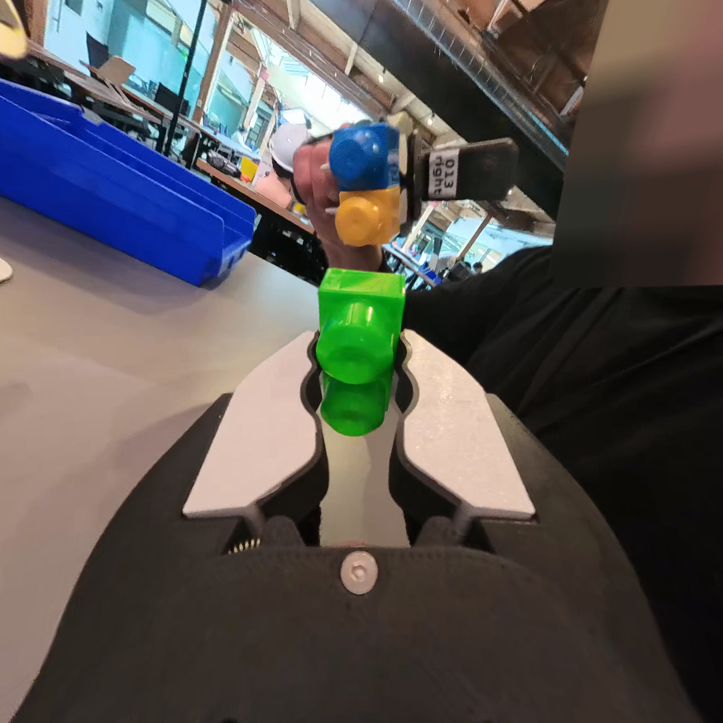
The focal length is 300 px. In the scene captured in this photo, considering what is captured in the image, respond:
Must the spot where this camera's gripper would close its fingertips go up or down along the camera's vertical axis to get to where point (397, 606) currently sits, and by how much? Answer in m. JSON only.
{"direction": "down", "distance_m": 0.047}

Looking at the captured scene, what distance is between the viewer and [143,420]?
21.7 centimetres

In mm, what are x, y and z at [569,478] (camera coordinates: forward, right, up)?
(68, 47, -26)

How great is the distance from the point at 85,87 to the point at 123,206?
3000mm

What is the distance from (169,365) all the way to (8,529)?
15.4 centimetres

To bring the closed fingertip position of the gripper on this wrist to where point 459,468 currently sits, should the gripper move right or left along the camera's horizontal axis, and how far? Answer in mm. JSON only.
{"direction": "right", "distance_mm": 23}

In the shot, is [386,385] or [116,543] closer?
[116,543]

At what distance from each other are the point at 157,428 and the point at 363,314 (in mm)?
197

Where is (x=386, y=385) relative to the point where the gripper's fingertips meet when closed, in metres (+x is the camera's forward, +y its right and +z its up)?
(-0.019, 0.010, -0.020)

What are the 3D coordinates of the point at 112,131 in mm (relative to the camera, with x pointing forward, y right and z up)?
(477, -391, 361)

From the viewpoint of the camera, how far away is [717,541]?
0.177 m

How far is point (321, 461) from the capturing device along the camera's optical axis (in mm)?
72

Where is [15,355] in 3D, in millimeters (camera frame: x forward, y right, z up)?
(205, -234, 4)

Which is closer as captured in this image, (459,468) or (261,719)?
(261,719)

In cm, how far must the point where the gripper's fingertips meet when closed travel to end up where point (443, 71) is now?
465.6

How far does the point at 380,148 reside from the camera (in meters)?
0.161

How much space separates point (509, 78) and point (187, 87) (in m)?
4.924

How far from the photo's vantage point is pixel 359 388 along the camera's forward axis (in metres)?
0.116

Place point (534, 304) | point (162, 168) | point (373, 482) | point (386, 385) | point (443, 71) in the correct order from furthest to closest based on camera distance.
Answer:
1. point (443, 71)
2. point (162, 168)
3. point (534, 304)
4. point (373, 482)
5. point (386, 385)

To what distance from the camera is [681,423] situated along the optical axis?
205 mm

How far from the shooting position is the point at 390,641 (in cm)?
4.2

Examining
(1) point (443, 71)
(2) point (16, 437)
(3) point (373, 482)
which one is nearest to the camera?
(2) point (16, 437)

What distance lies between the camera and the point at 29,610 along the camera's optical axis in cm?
12.3

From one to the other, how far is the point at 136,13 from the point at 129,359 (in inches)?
288.01

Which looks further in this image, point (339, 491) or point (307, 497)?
point (339, 491)

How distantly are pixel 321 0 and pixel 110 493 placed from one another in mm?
4771

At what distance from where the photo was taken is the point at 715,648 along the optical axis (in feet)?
0.549
